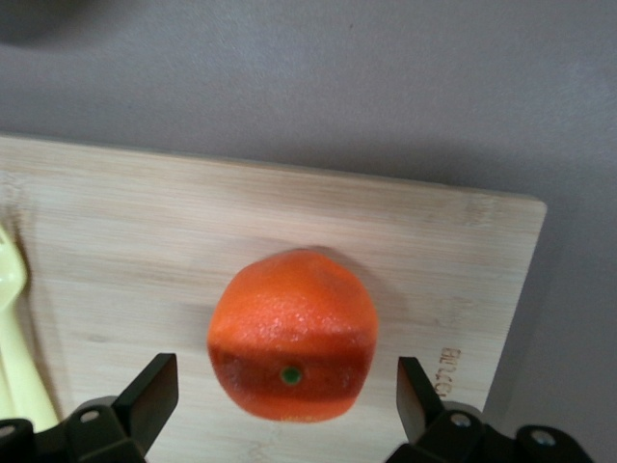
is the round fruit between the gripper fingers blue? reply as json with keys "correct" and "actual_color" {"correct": false, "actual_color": "orange"}
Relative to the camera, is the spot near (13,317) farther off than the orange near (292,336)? yes
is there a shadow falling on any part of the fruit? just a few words yes, across its lower part
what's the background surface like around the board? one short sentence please it's a plain grey surface.
